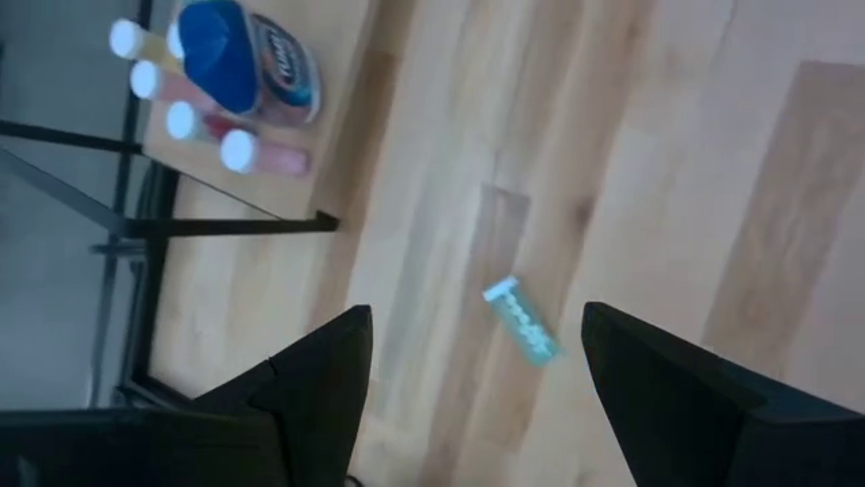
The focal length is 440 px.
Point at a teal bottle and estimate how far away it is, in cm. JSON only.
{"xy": [522, 319], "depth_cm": 31.5}
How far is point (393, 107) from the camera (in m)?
0.360
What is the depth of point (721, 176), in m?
0.276
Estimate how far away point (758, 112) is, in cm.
26.8
